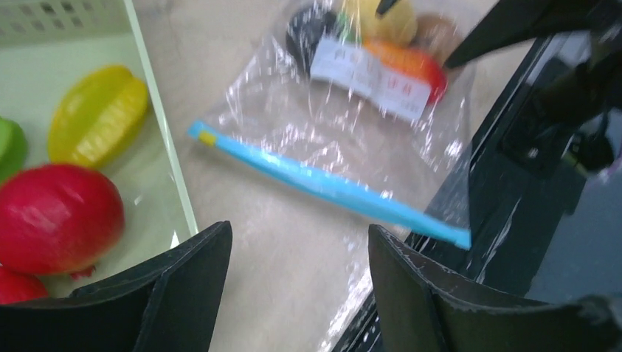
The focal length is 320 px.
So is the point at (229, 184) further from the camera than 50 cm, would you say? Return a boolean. False
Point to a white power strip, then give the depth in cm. There isn't a white power strip in this view.
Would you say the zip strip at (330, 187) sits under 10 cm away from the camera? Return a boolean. False
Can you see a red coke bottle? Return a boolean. False
